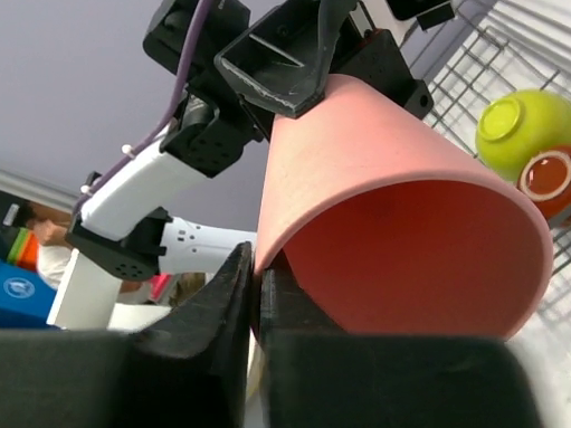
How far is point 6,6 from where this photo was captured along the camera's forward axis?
1.970ft

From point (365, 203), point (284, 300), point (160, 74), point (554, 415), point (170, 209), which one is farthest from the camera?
point (170, 209)

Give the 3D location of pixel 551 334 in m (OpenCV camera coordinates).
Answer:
(0.268, 0.122, 0.450)

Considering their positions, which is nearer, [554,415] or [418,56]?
[554,415]

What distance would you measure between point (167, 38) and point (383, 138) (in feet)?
0.719

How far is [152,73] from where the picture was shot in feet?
2.245

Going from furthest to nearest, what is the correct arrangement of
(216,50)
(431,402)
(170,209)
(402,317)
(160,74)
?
1. (170,209)
2. (160,74)
3. (216,50)
4. (402,317)
5. (431,402)

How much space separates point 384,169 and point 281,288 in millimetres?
42

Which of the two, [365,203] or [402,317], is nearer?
[402,317]

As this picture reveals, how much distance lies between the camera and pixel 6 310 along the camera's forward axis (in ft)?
7.533

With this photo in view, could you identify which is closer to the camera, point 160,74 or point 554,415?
point 554,415

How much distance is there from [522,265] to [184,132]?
0.289m

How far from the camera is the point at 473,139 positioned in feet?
2.037

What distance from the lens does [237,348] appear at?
0.132 ft

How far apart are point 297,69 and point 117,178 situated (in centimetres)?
30.3

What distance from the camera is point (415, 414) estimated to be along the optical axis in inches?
1.21

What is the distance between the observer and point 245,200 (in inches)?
35.16

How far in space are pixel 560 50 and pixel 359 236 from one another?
20.21 inches

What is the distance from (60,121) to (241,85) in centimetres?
61.8

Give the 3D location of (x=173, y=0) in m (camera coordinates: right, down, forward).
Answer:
(-0.073, -0.139, 0.278)

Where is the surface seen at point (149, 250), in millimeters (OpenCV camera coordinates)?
(-165, 44, 531)

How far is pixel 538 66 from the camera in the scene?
0.569 metres

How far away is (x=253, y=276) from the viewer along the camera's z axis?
116mm
